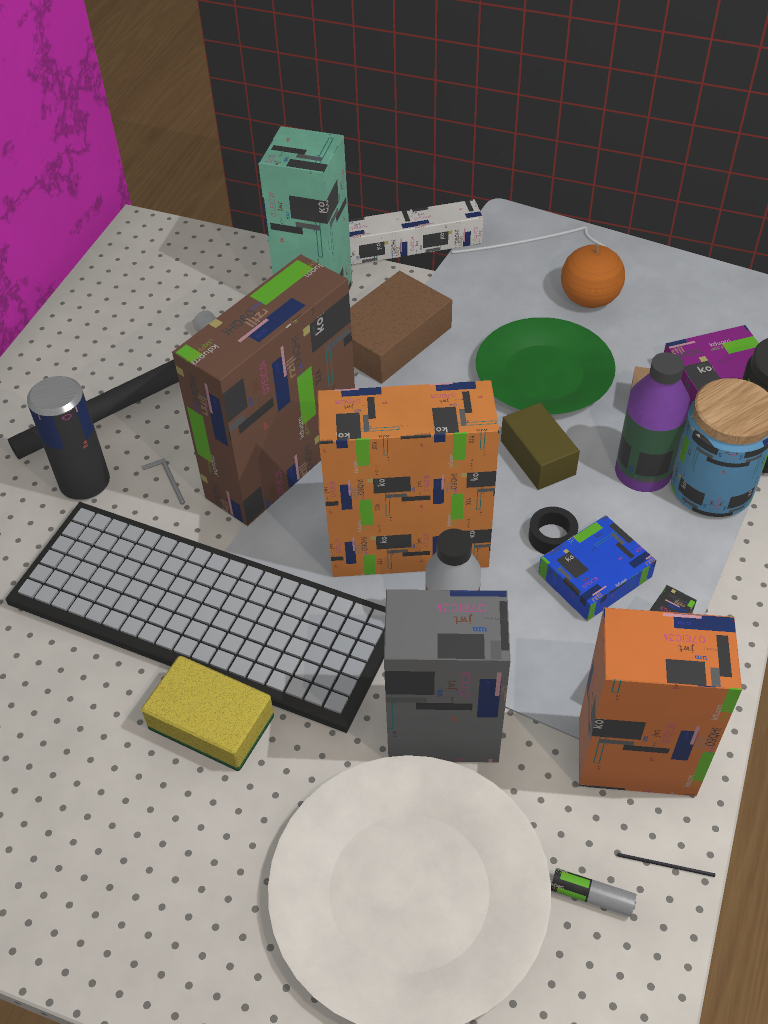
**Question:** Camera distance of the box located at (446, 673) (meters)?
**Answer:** 0.88m

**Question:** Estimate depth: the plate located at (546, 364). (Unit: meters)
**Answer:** 1.29m

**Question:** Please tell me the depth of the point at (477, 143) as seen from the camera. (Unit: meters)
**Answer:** 1.60m

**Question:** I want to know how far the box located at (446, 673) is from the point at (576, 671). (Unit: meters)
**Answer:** 0.21m

